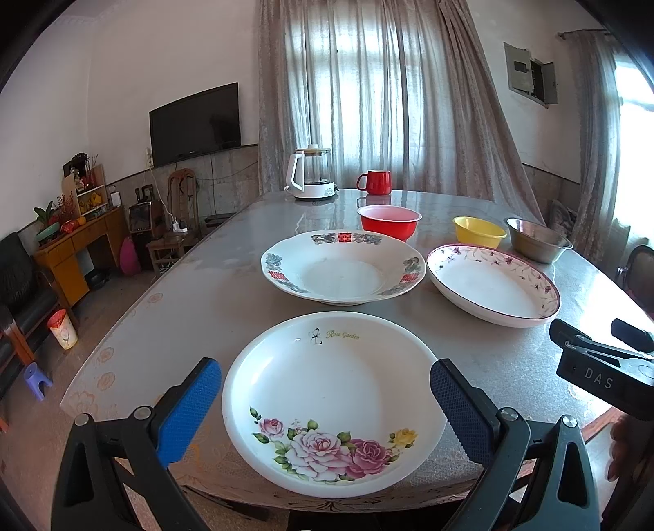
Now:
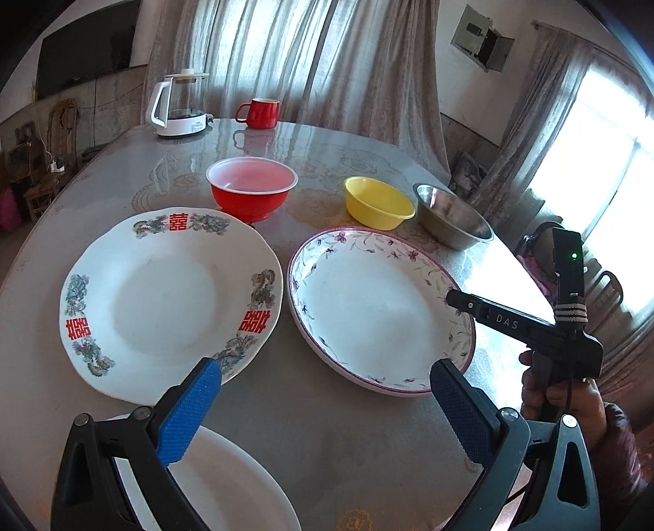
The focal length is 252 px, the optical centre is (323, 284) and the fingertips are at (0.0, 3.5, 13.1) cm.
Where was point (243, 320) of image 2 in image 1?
[402, 278]
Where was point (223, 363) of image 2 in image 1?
[393, 290]
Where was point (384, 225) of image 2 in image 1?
[486, 244]
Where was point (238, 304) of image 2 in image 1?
[395, 276]
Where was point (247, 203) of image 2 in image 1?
[391, 229]
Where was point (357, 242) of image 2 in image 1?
[468, 255]
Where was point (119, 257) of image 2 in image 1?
[302, 254]
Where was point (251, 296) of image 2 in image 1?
[404, 270]
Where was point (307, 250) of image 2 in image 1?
[436, 255]
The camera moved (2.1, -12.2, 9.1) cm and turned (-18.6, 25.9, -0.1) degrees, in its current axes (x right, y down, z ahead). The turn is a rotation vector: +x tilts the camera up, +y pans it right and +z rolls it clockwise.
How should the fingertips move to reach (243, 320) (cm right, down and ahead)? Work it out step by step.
Same point in image 1: (402, 278)
Lens distortion: small
Corrected for the turn = (402, 278) rotated by (18.6, -25.9, 0.1) degrees = (286, 193)
Shift in y = 193 - 320 = -127 px
Pixels from centre = 193 - 284 = -91 px
Depth = (focal length * move down - pixels from centre * move ahead) / shift = (252 * (-12.2) - (-91) * 9.1) / (-127) = (-3074.4 - (-828.1)) / (-127) = -2246.3 / (-127) = 17.7 cm
Right of the camera: about -5.9 cm
Down from the camera: about 2.6 cm
Offset = (right, down, depth) - fingertips = (-5.9, 2.6, 17.7) - (0.0, 3.5, 13.1) = (-5.9, -0.9, 4.6) cm
If I closed now, would that point be between the fingertips? no
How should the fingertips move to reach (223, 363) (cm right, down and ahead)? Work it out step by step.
Same point in image 1: (393, 290)
Lens distortion: small
Corrected for the turn = (393, 290) rotated by (18.6, -25.9, 0.1) degrees = (276, 205)
Shift in y = 205 - 363 = -158 px
Pixels from centre = 205 - 284 = -79 px
Depth = (focal length * move down - pixels from centre * move ahead) / shift = (252 * (-12.2) - (-79) * 9.1) / (-158) = (-3074.4 - (-718.9)) / (-158) = -2355.5 / (-158) = 14.9 cm
Right of the camera: about -6.5 cm
Down from the camera: about 5.1 cm
Offset = (right, down, depth) - fingertips = (-6.5, 5.1, 14.9) - (0.0, 3.5, 13.1) = (-6.5, 1.6, 1.8) cm
If I closed now, would that point be between the fingertips? no
